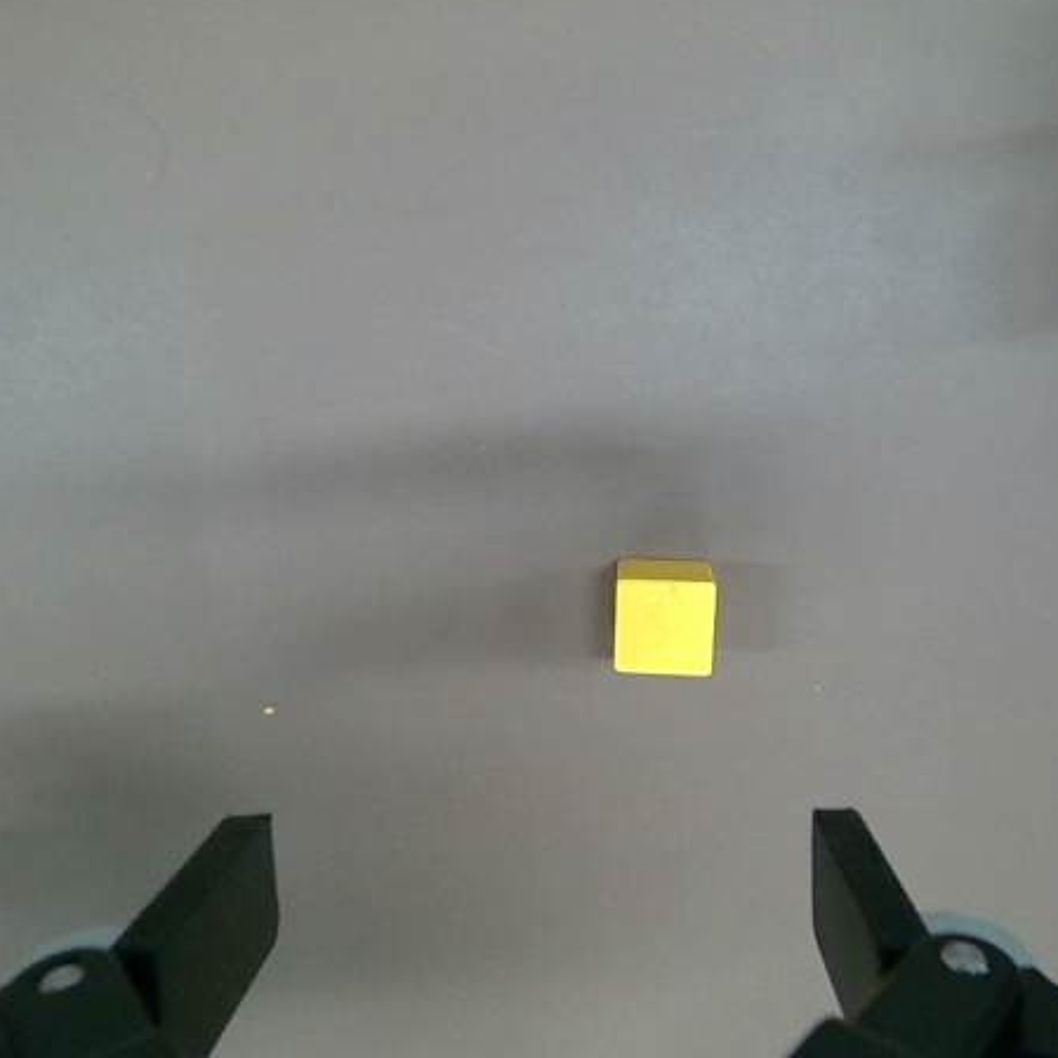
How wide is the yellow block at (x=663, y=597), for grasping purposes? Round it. Approx. 5 cm
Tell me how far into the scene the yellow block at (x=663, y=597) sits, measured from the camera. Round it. Approx. 45 cm
